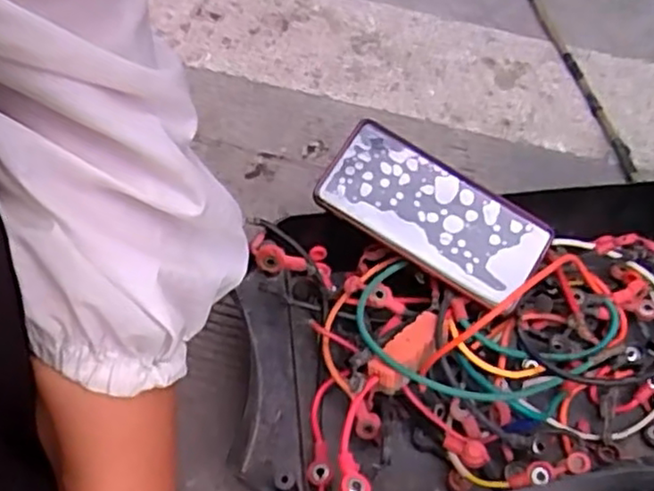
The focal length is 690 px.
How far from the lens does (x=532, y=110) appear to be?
0.669 meters

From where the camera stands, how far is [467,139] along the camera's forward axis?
2.111 ft

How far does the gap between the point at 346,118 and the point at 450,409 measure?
1.006ft

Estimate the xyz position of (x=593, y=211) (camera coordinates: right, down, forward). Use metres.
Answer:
(0.212, -0.028, 0.536)

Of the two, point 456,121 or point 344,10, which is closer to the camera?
point 456,121

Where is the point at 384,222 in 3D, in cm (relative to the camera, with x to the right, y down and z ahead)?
(4.1, -1.6, 48.9)

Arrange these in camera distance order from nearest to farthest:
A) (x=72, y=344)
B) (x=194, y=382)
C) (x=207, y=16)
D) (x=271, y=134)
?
(x=72, y=344) → (x=194, y=382) → (x=271, y=134) → (x=207, y=16)

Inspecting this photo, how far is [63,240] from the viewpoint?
0.794 feet

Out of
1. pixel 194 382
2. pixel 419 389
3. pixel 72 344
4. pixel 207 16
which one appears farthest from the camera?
pixel 207 16

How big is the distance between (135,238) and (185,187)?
1.02 inches

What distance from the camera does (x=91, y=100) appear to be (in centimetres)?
23.8

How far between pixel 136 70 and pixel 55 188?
4.9 cm

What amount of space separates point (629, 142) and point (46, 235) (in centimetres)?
55.9

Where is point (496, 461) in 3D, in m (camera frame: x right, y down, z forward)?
(0.118, 0.151, 0.468)

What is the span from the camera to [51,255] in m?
0.242

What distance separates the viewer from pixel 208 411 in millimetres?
498

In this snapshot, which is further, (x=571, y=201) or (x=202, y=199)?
(x=571, y=201)

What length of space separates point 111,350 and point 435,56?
21.27 inches

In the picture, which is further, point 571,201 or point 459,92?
point 459,92

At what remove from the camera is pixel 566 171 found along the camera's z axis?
2.057ft

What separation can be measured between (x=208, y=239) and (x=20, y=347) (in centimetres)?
8.1

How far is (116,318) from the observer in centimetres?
25.3

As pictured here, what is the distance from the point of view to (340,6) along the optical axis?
2.463 feet
